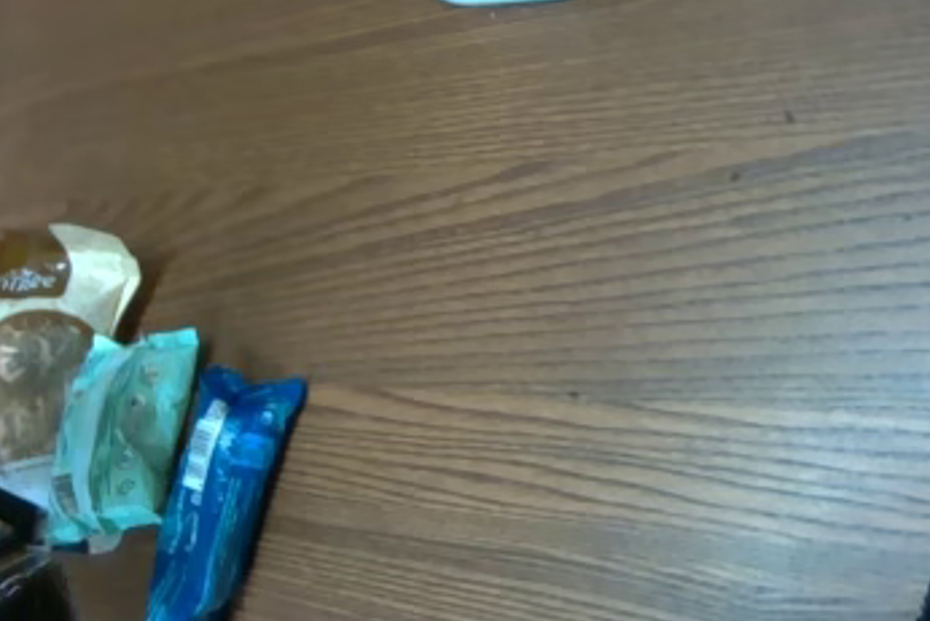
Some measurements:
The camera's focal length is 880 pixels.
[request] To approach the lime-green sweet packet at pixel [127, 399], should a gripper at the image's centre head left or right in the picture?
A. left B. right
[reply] A
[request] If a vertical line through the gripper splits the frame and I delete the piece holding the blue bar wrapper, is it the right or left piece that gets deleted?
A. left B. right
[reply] A
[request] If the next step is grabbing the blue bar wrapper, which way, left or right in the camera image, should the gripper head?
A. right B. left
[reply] B
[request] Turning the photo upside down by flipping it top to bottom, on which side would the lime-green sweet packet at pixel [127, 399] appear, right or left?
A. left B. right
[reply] A
